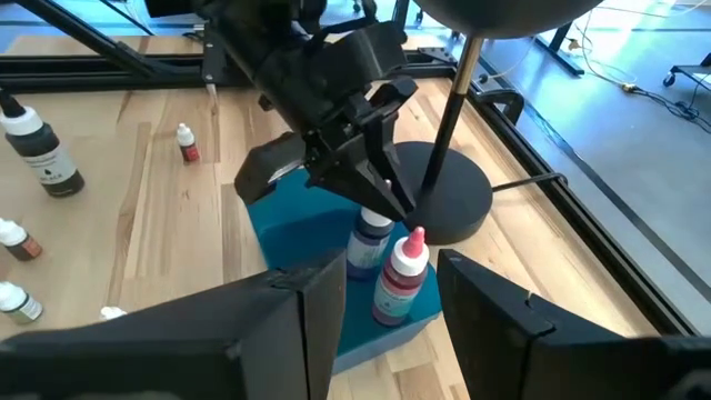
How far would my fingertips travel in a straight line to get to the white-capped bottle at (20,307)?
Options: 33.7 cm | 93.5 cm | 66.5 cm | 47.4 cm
33.7 cm

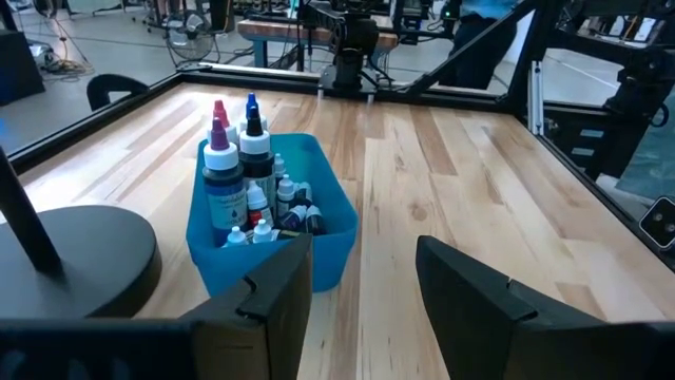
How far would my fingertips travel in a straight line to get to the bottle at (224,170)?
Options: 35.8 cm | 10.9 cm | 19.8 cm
19.8 cm

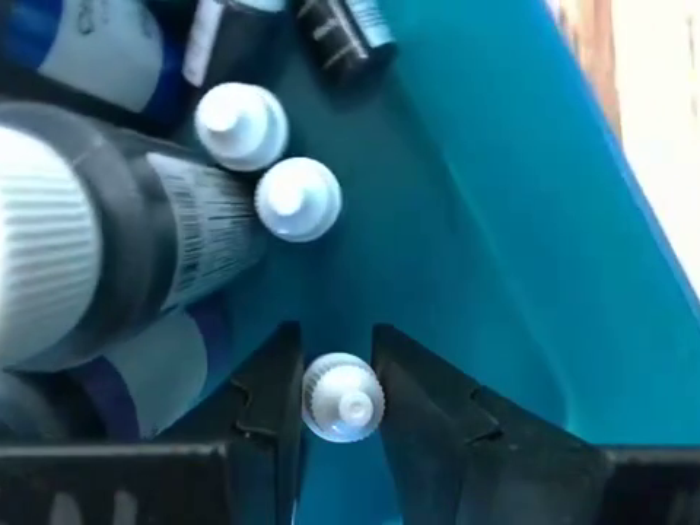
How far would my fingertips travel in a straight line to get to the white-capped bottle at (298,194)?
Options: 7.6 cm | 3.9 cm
3.9 cm

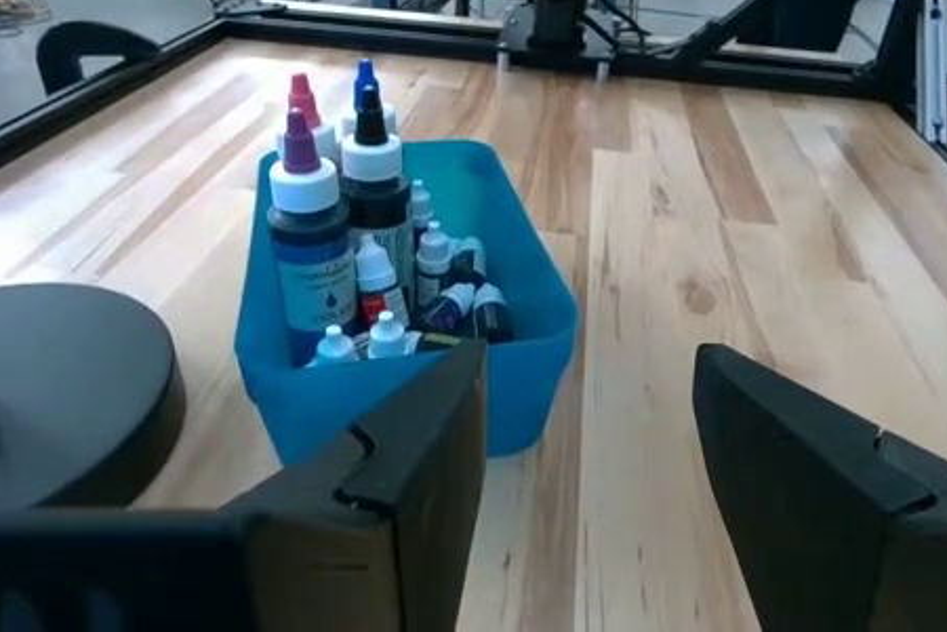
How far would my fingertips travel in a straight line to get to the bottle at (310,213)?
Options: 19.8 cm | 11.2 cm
19.8 cm

